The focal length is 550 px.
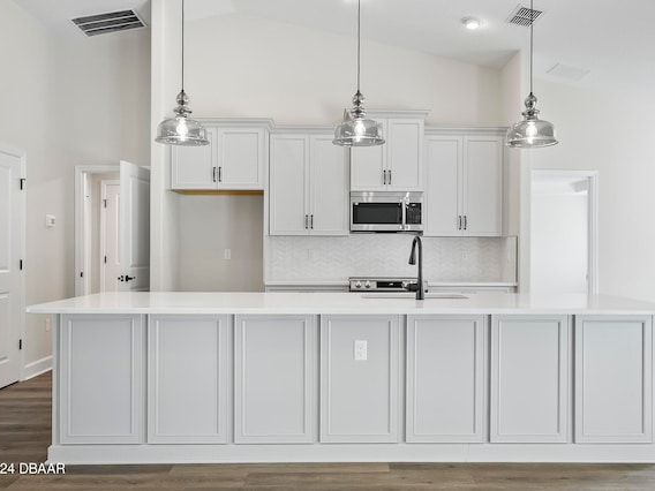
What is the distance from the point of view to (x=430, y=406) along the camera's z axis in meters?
3.10

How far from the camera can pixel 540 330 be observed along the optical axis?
10.1 ft

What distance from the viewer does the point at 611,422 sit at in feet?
10.1

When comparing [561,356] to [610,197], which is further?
[610,197]

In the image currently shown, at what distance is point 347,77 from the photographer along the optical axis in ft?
19.2

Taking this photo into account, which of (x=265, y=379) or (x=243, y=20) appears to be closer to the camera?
(x=265, y=379)

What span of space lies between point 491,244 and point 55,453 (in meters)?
4.45

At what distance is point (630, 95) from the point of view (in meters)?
5.61

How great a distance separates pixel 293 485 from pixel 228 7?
4795mm

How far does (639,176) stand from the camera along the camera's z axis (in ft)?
18.9

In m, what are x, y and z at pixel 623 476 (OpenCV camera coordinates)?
(1.58, 1.24, 2.89)

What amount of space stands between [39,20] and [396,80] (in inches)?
139

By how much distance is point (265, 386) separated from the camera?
311cm

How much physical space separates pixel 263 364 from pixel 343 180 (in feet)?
9.06

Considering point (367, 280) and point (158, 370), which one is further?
point (367, 280)

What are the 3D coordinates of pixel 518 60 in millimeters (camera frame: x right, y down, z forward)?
(1875, -1818, 5333)

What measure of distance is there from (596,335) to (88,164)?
5038 mm

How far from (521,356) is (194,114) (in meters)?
4.18

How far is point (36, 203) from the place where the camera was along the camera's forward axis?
17.2 ft

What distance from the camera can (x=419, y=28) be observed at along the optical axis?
5260mm

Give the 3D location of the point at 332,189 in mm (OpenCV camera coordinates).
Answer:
(52, -559, 5473)
